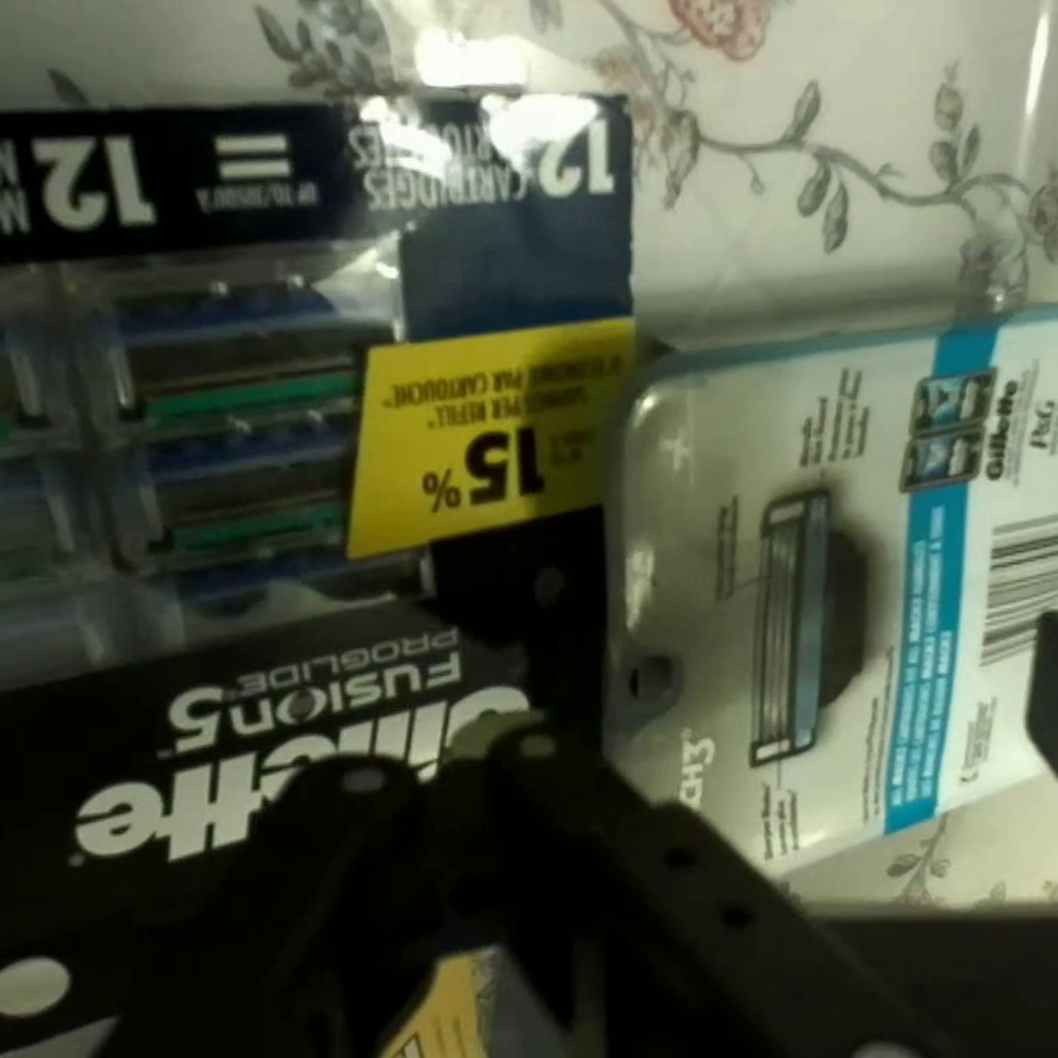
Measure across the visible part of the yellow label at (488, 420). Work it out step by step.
Real size: about 2.9 cm
Edge pixels: (478, 335), (501, 525)
Size in pixels = sqrt((501 - 478)^2 + (525 - 335)^2) = 191 px
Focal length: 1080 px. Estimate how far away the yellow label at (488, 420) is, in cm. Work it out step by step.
Distance = focal length * real size / size in pixels = 1080 * 2.9 / 191 = 16.4 cm
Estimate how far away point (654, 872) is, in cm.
9.2
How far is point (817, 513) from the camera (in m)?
0.161
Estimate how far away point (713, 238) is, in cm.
17.9
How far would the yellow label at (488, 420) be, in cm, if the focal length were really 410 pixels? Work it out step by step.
Distance = focal length * real size / size in pixels = 410 * 2.9 / 191 = 6.2 cm
